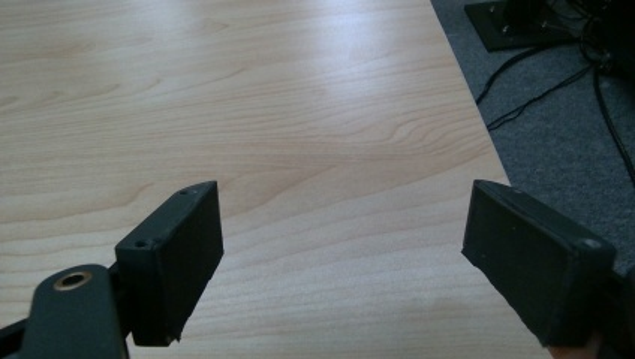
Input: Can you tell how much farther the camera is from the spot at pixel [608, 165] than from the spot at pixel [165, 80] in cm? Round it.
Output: Approximately 71cm
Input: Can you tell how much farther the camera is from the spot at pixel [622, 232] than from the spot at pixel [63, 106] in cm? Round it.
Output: Approximately 61cm
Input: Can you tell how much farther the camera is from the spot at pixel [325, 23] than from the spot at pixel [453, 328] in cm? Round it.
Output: Approximately 13cm
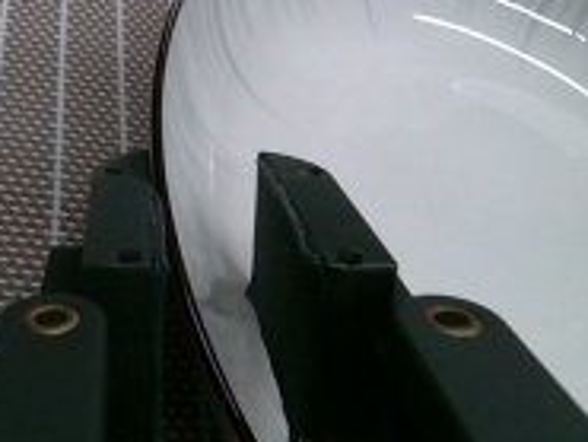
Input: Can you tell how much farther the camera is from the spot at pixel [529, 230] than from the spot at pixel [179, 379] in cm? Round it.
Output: Approximately 7cm
